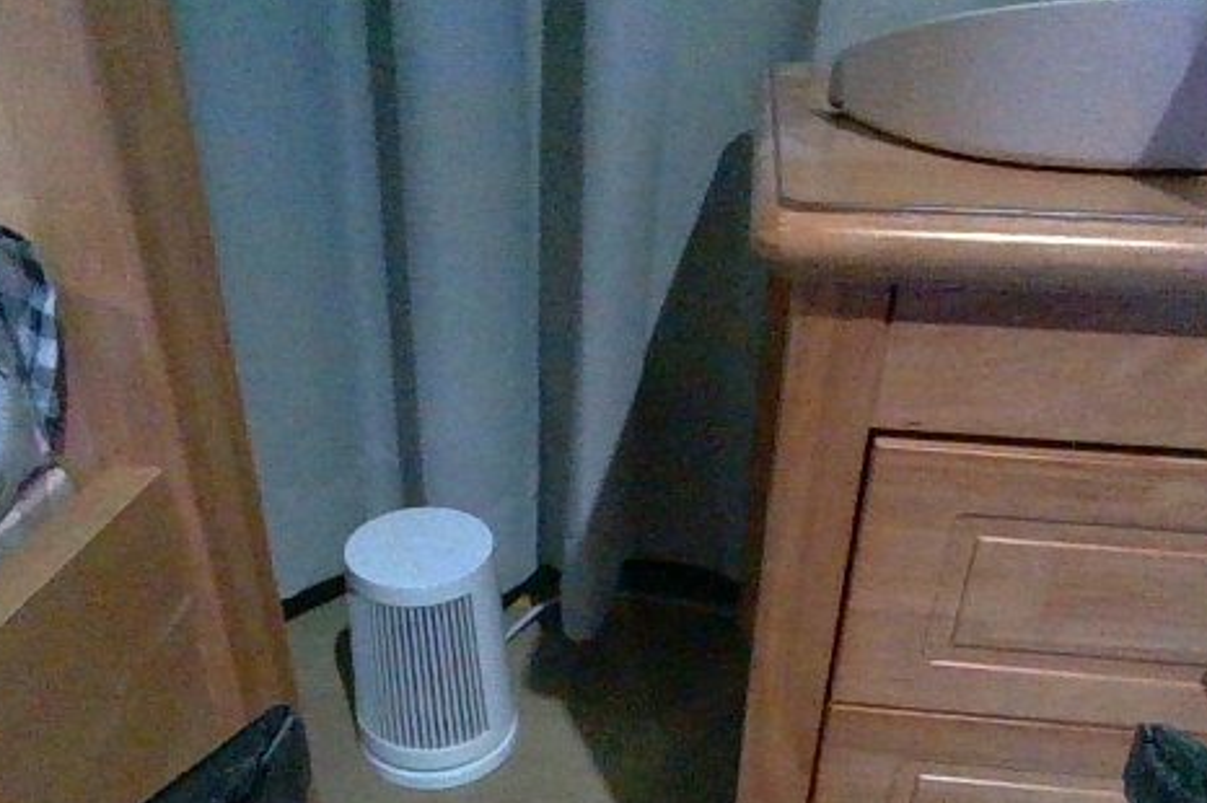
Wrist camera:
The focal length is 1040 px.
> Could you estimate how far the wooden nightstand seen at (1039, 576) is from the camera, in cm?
I'd estimate 44.9 centimeters.
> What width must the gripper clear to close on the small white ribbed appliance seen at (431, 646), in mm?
My estimate is 116 millimeters.
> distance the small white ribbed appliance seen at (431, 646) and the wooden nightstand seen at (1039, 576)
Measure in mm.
Straight line: 457 millimeters.
